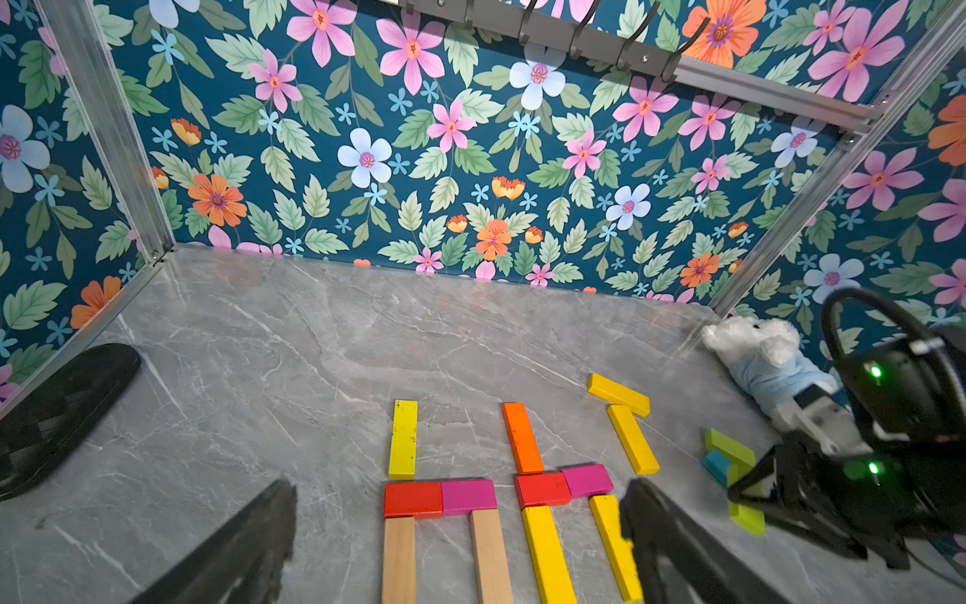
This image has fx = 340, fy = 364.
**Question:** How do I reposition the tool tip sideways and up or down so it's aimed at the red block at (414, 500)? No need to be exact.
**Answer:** 5 cm to the left and 24 cm down, roughly.

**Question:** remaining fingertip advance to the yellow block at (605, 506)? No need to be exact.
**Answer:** Looks like 19 cm.

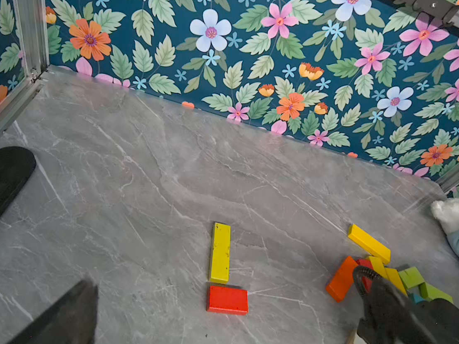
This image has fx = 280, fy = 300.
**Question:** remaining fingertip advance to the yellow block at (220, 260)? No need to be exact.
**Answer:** Looks like 25 cm.

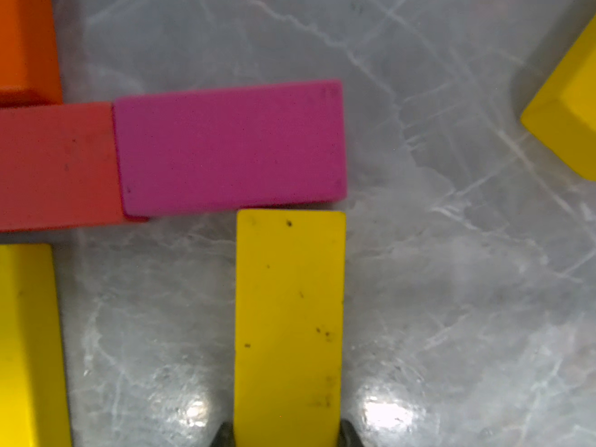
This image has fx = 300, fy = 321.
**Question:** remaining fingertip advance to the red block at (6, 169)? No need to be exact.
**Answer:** Looks like 2 cm.

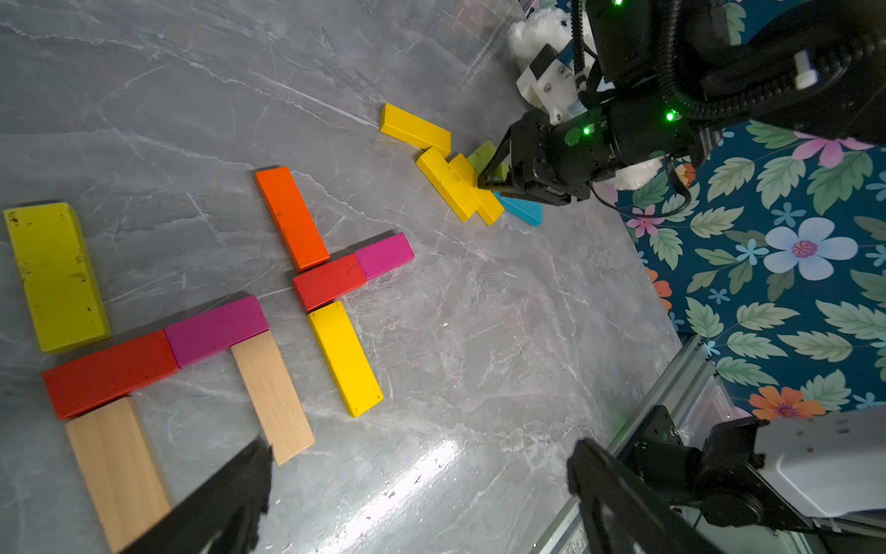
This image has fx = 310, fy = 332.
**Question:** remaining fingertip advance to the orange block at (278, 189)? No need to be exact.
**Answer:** Looks like 22 cm.

